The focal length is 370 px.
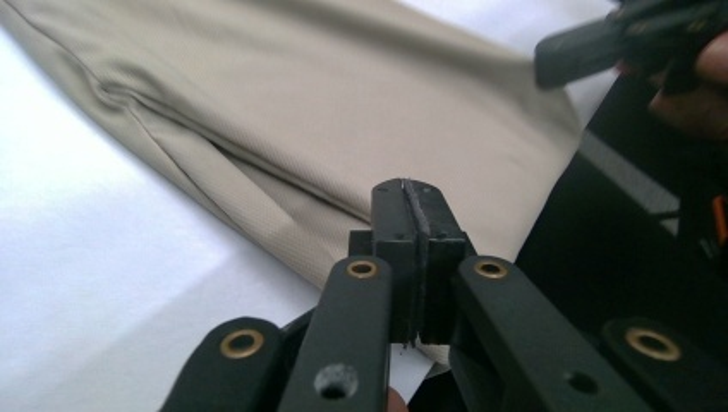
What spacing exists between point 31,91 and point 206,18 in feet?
0.27

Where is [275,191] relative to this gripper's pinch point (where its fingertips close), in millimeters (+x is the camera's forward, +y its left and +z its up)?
(19, 41, 7)

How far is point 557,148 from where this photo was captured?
21.1 cm

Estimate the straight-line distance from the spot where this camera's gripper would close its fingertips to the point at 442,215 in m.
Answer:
0.02

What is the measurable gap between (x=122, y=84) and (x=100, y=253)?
0.229 ft

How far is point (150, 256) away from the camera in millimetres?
118

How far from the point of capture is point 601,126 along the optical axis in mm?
244

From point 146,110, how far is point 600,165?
237 millimetres

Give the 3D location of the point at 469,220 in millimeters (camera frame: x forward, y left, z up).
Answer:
(157, -44, -6)

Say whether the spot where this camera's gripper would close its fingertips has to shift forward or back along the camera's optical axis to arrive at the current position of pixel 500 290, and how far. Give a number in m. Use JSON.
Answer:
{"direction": "back", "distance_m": 0.045}

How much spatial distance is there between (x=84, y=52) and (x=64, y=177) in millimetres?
61

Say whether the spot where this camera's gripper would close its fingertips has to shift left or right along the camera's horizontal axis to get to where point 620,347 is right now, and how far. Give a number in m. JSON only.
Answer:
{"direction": "right", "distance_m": 0.028}

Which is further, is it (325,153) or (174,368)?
(325,153)

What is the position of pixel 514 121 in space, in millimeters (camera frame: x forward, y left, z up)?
(204, -82, 47)

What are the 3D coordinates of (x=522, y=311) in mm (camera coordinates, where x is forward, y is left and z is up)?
(61, -26, -17)

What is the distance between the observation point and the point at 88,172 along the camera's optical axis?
12.8 centimetres

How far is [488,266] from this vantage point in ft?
0.25

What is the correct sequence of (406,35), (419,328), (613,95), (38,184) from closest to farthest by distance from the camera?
(419,328)
(38,184)
(406,35)
(613,95)

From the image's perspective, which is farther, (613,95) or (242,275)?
(613,95)

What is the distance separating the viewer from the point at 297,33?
0.627 feet

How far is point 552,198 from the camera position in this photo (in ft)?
0.64

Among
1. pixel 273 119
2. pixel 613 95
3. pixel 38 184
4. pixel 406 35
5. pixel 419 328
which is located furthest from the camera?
pixel 613 95

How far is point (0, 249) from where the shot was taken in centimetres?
10.7

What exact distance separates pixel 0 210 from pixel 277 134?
0.09 metres

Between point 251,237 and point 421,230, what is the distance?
56mm

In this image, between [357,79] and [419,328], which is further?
[357,79]

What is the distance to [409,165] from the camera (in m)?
0.17
